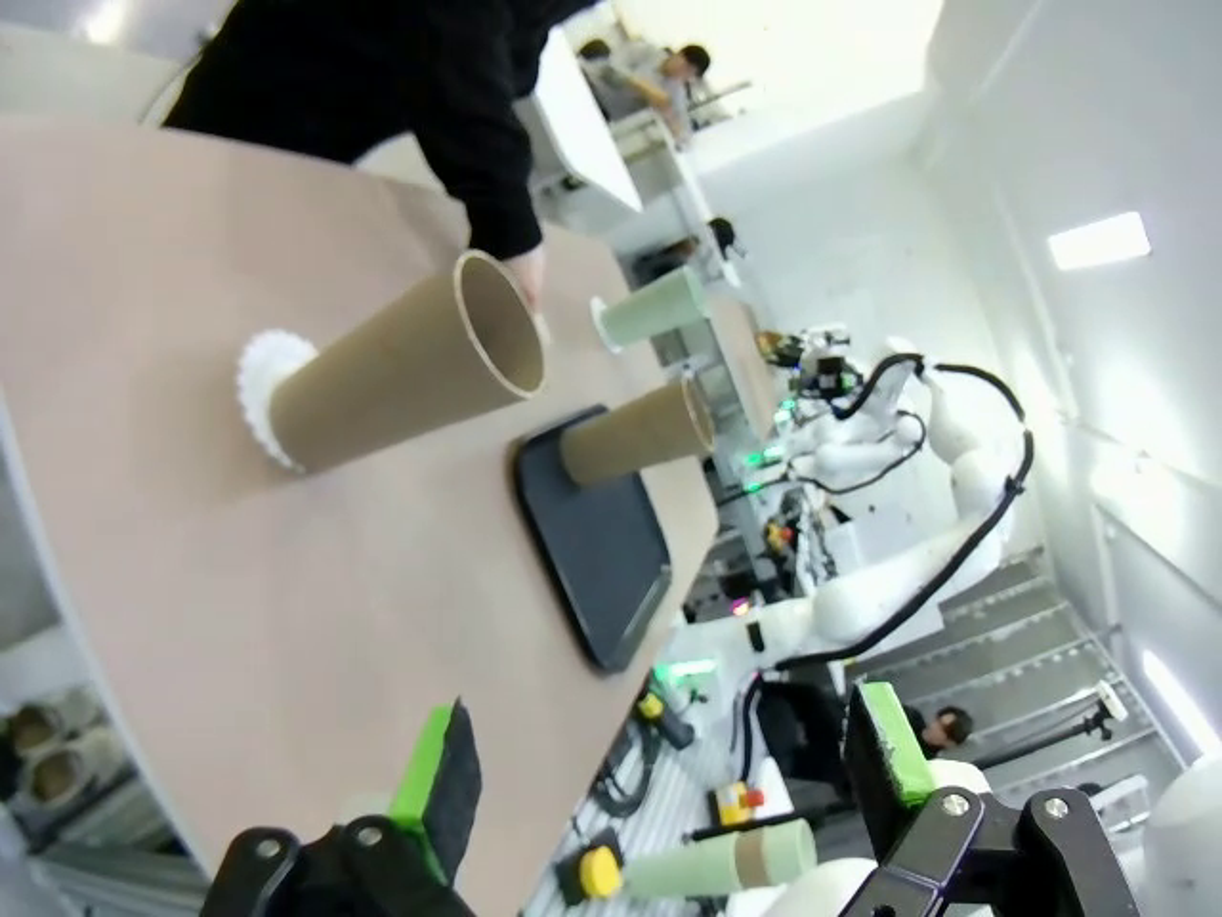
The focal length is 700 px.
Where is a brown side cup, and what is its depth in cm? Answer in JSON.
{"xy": [403, 392], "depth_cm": 35.5}
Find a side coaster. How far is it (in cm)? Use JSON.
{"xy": [268, 381], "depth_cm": 40.2}
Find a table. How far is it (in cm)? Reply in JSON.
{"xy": [191, 574], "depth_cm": 31.0}
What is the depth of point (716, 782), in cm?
127.2
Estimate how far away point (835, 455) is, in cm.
255.4
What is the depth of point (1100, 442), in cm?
350.8
